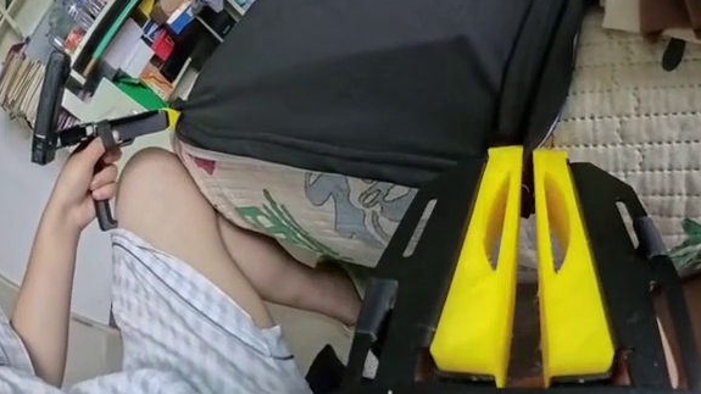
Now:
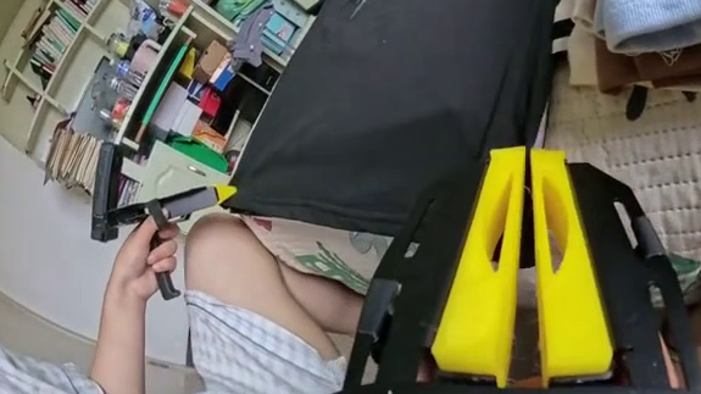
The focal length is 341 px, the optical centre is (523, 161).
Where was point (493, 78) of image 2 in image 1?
[517, 8]
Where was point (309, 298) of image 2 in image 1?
[245, 258]
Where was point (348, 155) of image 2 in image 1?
[323, 82]
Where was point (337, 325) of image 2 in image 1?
[274, 292]
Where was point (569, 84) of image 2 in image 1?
[602, 28]
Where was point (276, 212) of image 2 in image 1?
[225, 147]
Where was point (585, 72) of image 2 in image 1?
[623, 16]
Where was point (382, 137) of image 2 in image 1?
[370, 62]
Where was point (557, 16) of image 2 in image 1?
out of view
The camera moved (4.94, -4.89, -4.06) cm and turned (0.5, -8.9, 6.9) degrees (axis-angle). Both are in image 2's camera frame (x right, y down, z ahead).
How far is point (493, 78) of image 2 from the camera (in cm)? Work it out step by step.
Match in image 1: (517, 8)
Lens distortion: too large to triangulate
Depth by eye ≈ 30.5 cm
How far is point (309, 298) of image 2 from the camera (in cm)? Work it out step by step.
Match in image 1: (245, 258)
Lens distortion: too large to triangulate
Depth by eye ≈ 68.4 cm
